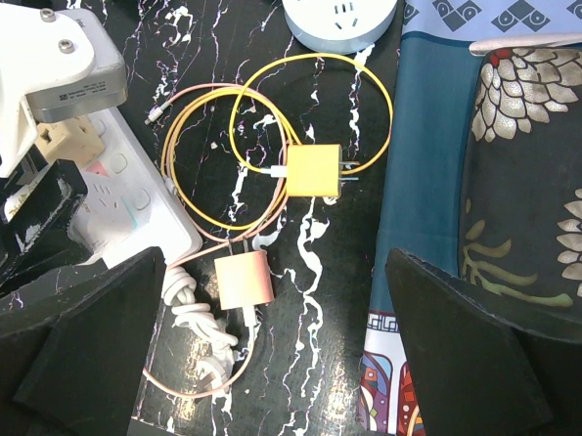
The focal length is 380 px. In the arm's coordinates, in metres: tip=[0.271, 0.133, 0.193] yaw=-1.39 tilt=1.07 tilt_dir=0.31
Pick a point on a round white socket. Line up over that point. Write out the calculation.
Round white socket: at (338, 8)
Spot straight below the gripper: (326, 266)
Offset right in the picture ≈ 0.022 m
Offset up in the picture ≈ 0.210 m
Picture right, in the arm's axes = (cos(yaw), sin(yaw)) = (cos(-1.39), sin(-1.39)) = (0.180, -0.984)
Picture up, in the arm's axes = (-sin(yaw), cos(yaw)) = (0.984, 0.180)
Move = offset right × picture right + offset up × picture up = 0.022 × (0.180, -0.984) + 0.210 × (0.984, 0.180) = (0.211, 0.016) m
Target = tip + move = (0.271, 0.133) + (0.211, 0.016) = (0.482, 0.149) m
Length of the move = √(0.211² + 0.016²) = 0.212 m
Lined up to begin with (within 0.02 m)? 0.212 ≥ 0.02, so no
